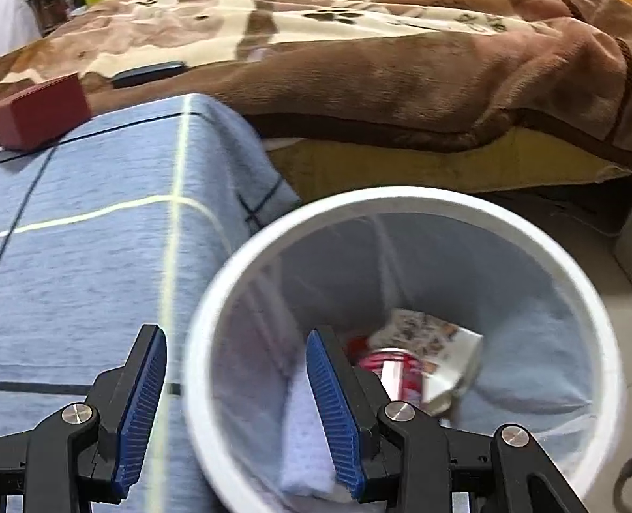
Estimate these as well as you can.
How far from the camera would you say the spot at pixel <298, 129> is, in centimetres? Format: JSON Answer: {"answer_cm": 58.3}
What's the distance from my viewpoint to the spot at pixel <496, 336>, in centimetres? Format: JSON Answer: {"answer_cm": 27.1}
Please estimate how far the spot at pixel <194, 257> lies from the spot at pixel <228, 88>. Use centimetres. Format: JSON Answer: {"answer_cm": 39.1}
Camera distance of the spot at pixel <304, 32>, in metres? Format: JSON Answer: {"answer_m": 0.734}
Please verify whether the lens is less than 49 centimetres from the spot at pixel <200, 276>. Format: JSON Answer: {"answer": true}
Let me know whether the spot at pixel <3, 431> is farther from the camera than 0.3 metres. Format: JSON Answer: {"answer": false}
